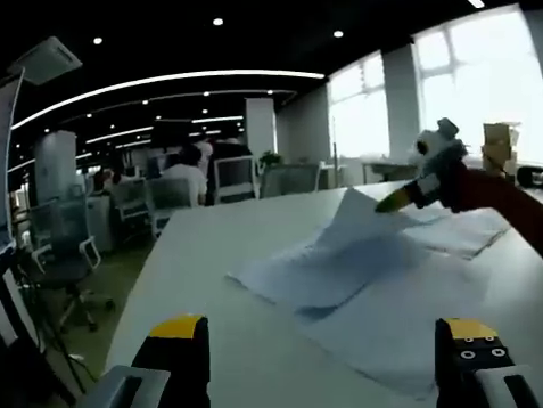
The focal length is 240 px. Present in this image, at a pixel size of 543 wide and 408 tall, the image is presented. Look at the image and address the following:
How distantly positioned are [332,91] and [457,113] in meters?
2.88

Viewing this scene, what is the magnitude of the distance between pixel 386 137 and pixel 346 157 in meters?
1.00

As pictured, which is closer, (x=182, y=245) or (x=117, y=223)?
(x=182, y=245)

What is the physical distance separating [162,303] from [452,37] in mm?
3432

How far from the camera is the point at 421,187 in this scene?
28.3 cm

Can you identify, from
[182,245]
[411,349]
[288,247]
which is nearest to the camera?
[411,349]

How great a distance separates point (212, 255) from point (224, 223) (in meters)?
0.26

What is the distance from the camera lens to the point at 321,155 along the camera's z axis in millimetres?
5200

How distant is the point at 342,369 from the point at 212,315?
0.18 metres

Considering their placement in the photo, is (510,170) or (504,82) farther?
(504,82)

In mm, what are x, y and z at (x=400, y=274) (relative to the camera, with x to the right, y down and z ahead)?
(198, 111, 325)

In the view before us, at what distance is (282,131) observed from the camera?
21.323 feet

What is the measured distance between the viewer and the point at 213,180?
2.49 meters

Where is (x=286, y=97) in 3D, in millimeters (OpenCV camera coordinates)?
(315, -2924, 6157)

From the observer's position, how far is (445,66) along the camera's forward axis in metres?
1.99

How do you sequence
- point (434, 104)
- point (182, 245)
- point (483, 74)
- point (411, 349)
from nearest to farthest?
point (411, 349) → point (182, 245) → point (483, 74) → point (434, 104)

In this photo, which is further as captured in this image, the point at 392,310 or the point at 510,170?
the point at 510,170

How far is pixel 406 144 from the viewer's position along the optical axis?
2.83 m

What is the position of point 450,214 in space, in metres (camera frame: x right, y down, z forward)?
(0.529, 0.031, 0.572)

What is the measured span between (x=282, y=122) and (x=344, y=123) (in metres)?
2.59

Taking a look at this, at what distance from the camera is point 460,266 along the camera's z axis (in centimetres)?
29.8

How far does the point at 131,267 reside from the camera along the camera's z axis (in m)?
2.38

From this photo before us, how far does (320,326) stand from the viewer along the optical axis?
24.7 cm
